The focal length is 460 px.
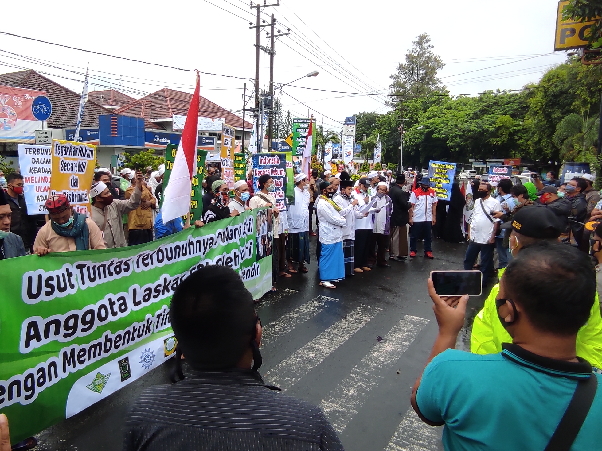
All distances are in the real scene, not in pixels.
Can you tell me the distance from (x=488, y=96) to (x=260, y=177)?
4180 cm

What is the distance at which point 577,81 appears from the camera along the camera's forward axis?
97.7 feet

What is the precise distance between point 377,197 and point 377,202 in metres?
0.09

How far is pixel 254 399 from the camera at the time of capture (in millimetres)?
1223

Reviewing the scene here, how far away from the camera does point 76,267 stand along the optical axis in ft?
10.4

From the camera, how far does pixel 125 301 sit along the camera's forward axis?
3.56 m

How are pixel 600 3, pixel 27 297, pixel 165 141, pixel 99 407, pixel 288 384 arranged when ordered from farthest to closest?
pixel 165 141 > pixel 600 3 > pixel 288 384 > pixel 99 407 > pixel 27 297

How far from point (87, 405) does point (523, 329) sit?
3.03 m

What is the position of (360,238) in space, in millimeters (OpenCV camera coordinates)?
(1080, 247, 8982)

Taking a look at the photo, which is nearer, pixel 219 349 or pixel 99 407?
pixel 219 349

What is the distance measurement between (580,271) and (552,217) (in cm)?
154

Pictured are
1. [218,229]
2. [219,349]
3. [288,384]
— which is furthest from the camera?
[218,229]

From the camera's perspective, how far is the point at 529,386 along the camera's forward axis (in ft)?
4.46

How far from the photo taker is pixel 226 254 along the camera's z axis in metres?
5.32

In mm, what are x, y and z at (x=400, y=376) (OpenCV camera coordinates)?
(929, 1458, 4587)

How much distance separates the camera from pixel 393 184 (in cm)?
995

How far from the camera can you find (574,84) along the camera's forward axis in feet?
99.3

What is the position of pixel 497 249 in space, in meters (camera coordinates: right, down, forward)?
(3.31, 0.41, 8.40)

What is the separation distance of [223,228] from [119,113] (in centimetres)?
3273

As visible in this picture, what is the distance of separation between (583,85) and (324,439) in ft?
108

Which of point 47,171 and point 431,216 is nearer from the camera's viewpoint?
point 47,171

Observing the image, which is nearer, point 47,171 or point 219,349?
point 219,349

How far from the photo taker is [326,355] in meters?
4.95
